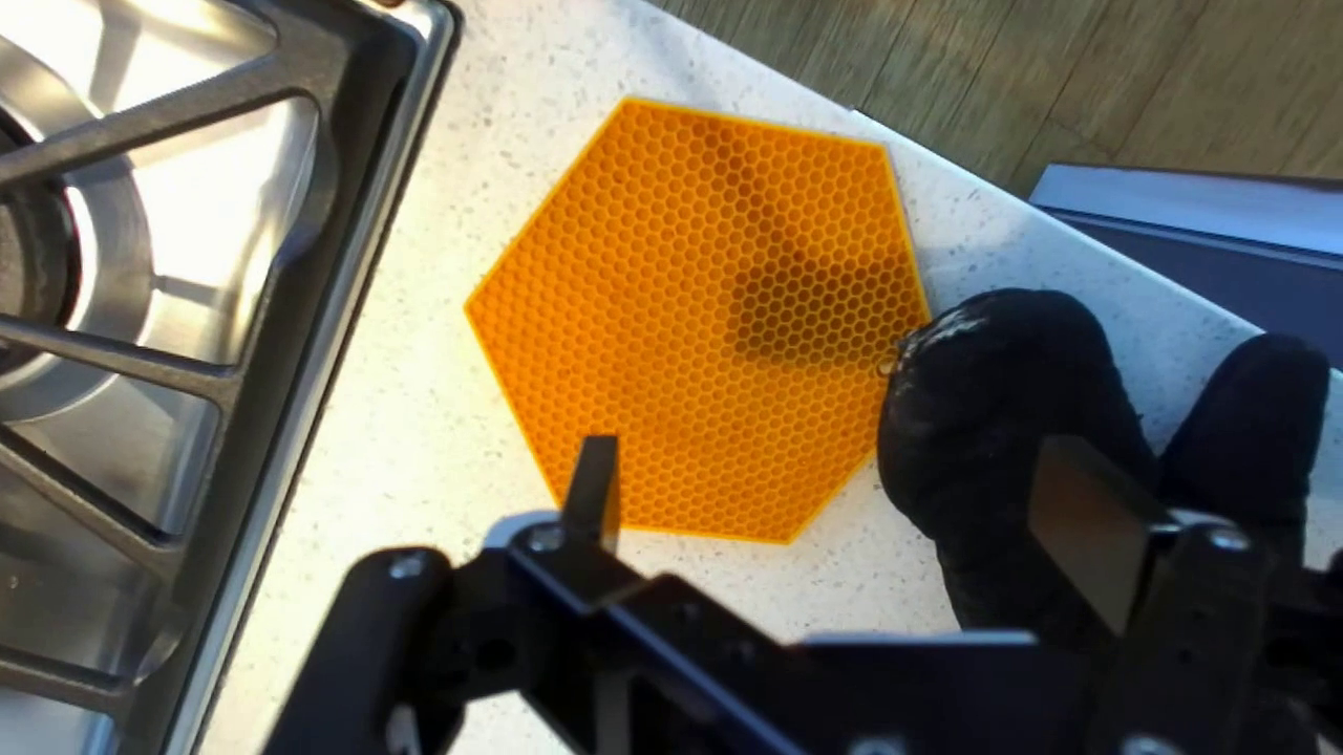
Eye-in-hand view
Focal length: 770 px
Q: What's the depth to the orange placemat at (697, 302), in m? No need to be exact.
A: 0.29 m.
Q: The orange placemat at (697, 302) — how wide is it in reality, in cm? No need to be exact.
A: 16 cm.
